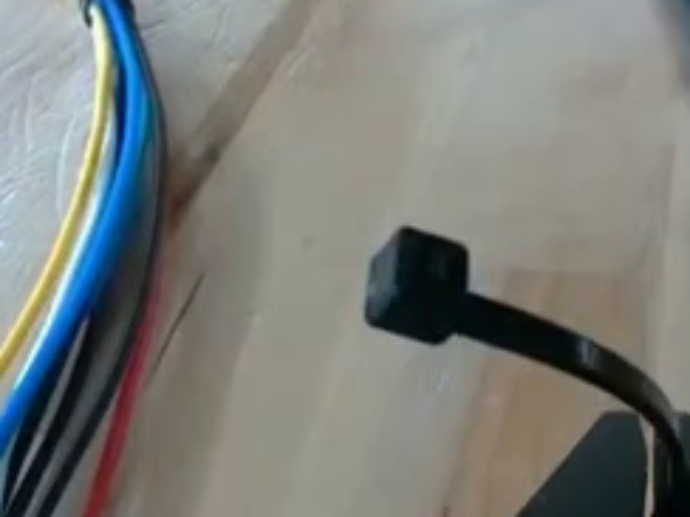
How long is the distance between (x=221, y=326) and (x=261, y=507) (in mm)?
37

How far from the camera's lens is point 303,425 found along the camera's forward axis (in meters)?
0.144

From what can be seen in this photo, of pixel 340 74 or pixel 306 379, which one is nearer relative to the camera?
pixel 306 379

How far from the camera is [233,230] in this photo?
0.178m

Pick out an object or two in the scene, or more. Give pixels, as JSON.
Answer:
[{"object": "cables", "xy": [111, 153]}, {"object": "ziptie", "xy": [496, 320]}]

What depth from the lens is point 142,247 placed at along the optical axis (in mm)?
175

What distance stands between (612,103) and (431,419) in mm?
89

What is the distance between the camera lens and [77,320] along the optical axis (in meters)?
0.160

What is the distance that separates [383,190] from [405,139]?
0.017m

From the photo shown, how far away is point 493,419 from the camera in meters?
0.139

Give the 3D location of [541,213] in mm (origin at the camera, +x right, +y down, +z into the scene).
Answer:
(37, -9, 171)

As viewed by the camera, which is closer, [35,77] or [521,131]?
[521,131]

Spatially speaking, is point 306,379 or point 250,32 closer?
point 306,379

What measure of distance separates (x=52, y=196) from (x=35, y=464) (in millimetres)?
63

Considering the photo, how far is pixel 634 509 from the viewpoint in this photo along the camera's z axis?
0.241 feet

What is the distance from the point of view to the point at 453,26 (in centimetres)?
22.0

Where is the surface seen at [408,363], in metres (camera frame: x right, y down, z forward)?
(0.011, 0.017, 0.150)

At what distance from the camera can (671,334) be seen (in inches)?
5.74
